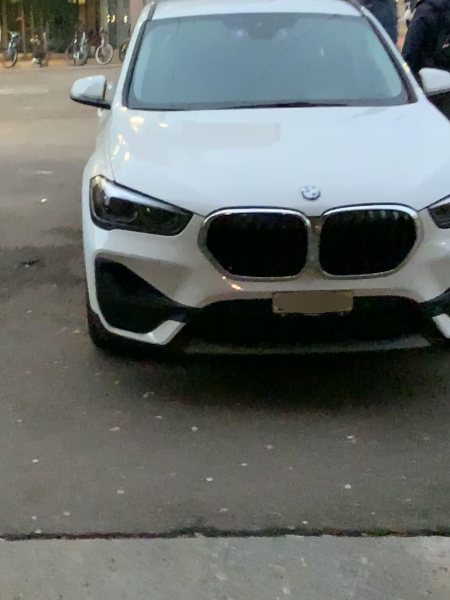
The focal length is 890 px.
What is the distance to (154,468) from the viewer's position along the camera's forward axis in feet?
9.84

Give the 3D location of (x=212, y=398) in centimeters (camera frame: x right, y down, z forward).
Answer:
(-5, 40, 356)

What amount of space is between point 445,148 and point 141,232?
52.1 inches

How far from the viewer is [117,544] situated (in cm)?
257

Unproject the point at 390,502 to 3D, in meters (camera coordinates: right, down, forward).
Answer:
(0.52, 0.64, 2.82)

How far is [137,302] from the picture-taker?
3.54 m

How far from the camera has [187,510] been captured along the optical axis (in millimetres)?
2749

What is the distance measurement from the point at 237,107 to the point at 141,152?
2.76ft

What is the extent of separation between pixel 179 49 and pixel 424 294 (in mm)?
2110

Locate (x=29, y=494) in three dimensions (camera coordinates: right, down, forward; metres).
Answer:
(-0.63, 0.62, 2.82)

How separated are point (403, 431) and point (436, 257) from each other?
2.30 feet

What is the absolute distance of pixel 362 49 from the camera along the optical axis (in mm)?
4815

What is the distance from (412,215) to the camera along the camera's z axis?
3.44 m

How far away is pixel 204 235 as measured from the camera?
3.48 meters

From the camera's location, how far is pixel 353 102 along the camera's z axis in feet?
14.5

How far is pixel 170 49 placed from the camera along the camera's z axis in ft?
15.5
